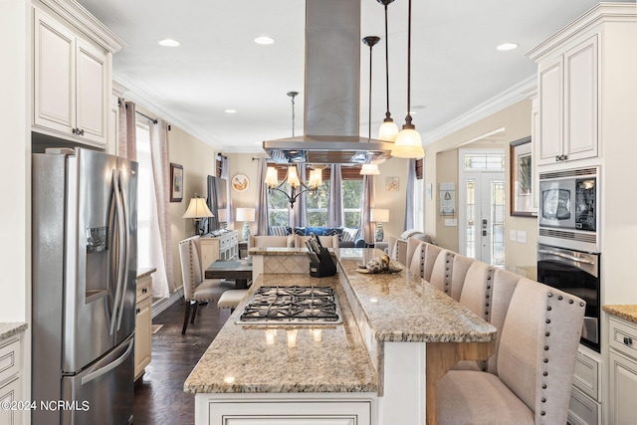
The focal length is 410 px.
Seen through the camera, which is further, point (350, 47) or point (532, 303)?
point (350, 47)

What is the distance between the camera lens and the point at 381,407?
4.25ft

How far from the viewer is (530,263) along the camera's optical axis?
4301 millimetres

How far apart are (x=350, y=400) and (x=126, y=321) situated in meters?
1.74

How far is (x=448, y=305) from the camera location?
5.23 ft

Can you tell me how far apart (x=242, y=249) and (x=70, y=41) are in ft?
19.9

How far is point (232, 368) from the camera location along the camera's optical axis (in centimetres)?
137

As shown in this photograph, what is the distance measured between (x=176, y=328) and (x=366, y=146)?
11.1ft

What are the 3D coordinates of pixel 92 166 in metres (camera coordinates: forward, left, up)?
(2.12, 1.16, 0.23)

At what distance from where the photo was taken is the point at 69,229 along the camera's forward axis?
2020 millimetres

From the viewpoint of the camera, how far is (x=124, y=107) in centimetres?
412

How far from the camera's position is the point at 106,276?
2.27 m

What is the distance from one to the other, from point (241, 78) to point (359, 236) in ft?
17.7

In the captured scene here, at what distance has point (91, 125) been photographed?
2545 millimetres

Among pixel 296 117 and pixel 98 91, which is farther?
pixel 296 117

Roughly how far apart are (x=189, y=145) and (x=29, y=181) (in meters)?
4.71

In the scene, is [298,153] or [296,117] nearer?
[298,153]

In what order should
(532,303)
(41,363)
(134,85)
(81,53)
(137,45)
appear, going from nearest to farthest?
(532,303) → (41,363) → (81,53) → (137,45) → (134,85)

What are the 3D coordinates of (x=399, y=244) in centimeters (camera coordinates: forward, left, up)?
(463, -91, -36)

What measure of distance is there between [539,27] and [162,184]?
4.11m

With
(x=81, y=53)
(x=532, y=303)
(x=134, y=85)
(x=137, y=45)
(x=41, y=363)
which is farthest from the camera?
(x=134, y=85)

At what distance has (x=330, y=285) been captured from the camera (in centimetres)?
284

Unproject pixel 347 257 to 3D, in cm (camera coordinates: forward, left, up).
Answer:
(307, -22, -33)
